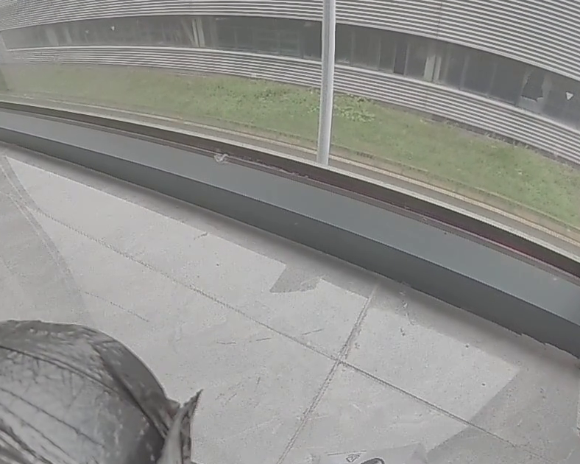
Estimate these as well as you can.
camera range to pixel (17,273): 422 millimetres
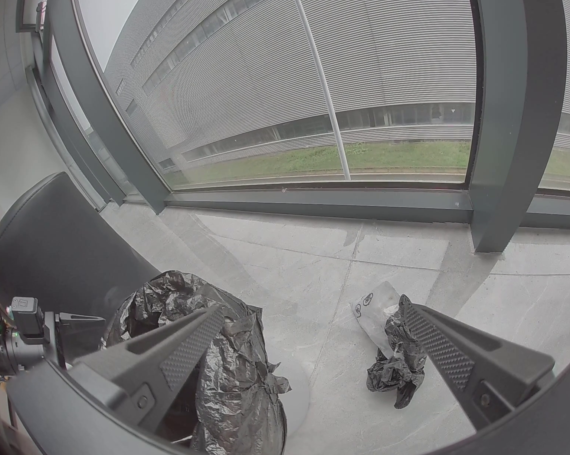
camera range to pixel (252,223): 627 millimetres
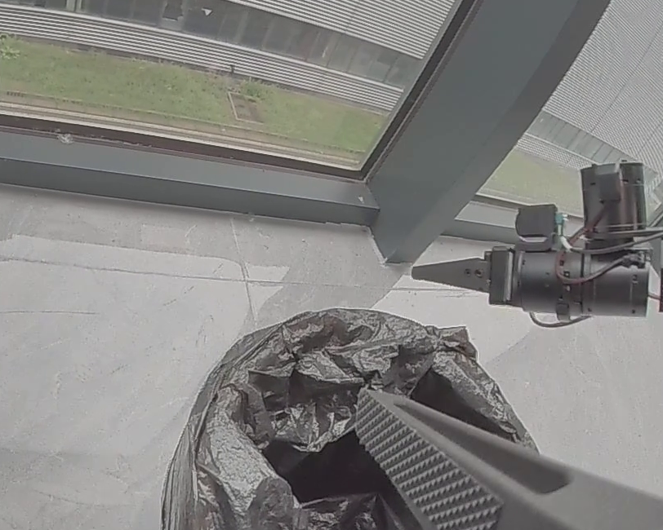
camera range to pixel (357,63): 602 millimetres
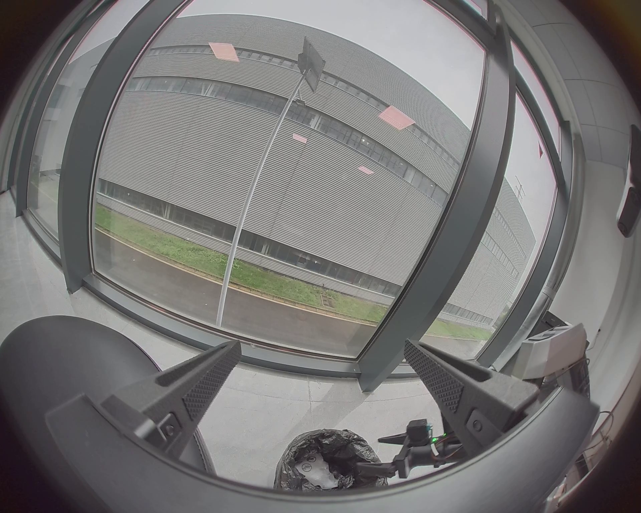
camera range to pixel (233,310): 609 millimetres
